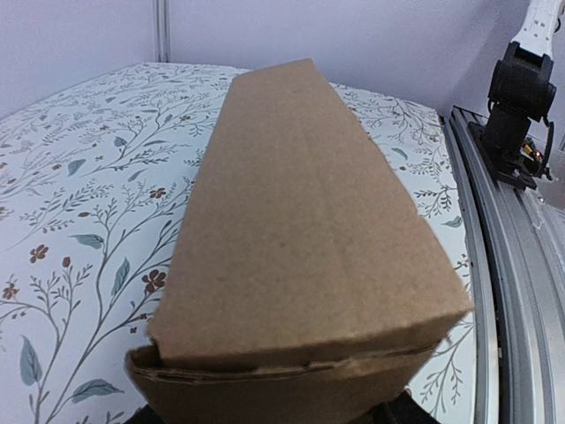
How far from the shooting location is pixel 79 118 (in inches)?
11.92

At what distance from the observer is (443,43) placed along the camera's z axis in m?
0.455

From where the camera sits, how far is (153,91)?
38.1 centimetres

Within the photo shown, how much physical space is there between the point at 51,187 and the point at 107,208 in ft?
0.228

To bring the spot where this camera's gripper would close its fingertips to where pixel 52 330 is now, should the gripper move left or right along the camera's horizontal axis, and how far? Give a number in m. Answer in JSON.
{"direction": "left", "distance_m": 0.113}

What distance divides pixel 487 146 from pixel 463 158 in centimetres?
4.9

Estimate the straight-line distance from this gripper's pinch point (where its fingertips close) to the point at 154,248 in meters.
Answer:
0.106

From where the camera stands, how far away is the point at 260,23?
54.1 centimetres

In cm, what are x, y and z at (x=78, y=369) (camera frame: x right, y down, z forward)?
(-9.1, 7.3, 10.1)

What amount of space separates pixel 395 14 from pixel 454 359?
568mm

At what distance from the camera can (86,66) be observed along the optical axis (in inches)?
19.05

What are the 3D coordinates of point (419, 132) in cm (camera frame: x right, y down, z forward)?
(17.9, -9.5, 34.9)

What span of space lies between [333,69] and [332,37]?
6.6cm

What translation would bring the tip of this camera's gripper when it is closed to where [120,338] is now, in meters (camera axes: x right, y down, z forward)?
(-0.074, 0.008, 0.025)

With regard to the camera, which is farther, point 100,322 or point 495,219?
point 495,219

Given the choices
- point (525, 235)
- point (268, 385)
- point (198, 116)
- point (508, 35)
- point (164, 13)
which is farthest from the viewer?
point (164, 13)

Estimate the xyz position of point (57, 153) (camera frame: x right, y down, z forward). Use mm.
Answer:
(-219, -54, 238)

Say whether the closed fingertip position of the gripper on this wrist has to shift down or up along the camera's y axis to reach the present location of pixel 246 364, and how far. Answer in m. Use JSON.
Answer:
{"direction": "up", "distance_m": 0.023}

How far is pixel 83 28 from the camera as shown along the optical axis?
439mm

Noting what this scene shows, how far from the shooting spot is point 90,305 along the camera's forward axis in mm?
128

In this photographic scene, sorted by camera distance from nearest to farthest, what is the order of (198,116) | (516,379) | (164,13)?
(516,379), (198,116), (164,13)

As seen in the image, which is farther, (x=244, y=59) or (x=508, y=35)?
(x=244, y=59)

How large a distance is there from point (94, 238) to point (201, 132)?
0.511 feet

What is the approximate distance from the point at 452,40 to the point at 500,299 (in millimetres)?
511

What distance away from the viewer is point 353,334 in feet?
0.163

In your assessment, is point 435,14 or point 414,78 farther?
point 414,78

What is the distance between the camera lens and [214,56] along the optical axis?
0.609 m
